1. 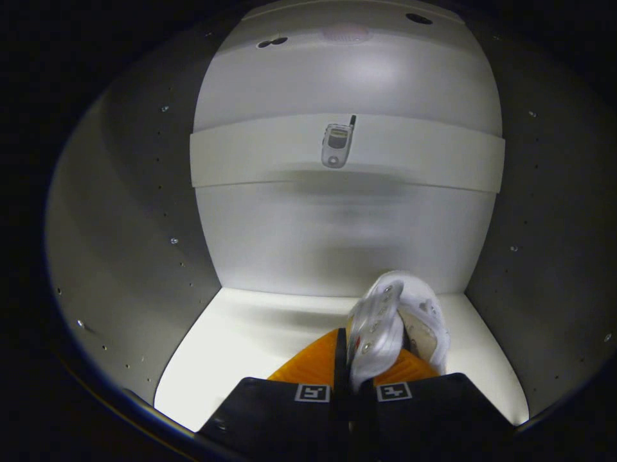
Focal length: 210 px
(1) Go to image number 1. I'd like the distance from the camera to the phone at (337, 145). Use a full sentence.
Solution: The photo places the phone at (337, 145) at a depth of 0.16 m.
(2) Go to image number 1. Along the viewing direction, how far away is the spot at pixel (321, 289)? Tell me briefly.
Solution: The spot at pixel (321, 289) sits 0.23 m from the camera.
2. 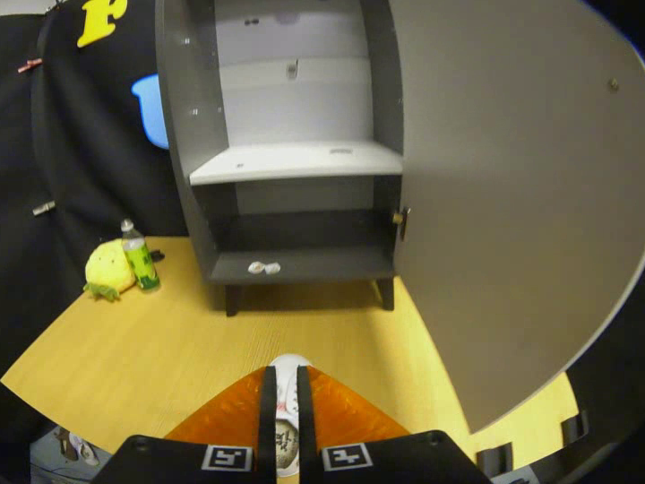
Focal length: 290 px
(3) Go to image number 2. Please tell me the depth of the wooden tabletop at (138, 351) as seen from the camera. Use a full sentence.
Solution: Relative to the camera, the wooden tabletop at (138, 351) sits at a depth of 0.45 m.
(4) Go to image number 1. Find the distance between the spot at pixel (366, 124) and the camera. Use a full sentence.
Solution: The photo places the spot at pixel (366, 124) at a depth of 0.15 m.
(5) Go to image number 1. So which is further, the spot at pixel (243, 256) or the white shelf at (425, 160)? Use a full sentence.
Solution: From the camera's viewpoint, the farther of the spot at pixel (243, 256) and the white shelf at (425, 160) is the spot at pixel (243, 256).
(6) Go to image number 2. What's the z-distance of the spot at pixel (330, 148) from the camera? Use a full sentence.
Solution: Relative to the camera, the spot at pixel (330, 148) sits at a depth of 0.54 m.
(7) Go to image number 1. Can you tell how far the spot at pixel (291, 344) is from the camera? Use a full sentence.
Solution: The spot at pixel (291, 344) has a depth from the camera of 0.16 m.
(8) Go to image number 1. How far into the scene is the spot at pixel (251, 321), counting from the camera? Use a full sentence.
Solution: From where the picture was taken, the spot at pixel (251, 321) is about 0.20 m away.
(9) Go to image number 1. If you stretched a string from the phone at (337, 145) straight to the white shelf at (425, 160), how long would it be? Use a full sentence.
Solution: A straight line from the phone at (337, 145) to the white shelf at (425, 160) would be 0.08 m long.
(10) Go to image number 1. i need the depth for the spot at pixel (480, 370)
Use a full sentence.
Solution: The distance between the lens and the spot at pixel (480, 370) is 0.09 m.
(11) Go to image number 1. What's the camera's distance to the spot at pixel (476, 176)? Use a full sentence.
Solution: The spot at pixel (476, 176) lies at roughly 0.14 m from the camera.
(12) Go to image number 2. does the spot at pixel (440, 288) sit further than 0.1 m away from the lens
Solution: yes
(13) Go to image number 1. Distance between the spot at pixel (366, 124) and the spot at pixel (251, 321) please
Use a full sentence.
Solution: The spot at pixel (366, 124) and the spot at pixel (251, 321) sit about 0.24 m from each other.
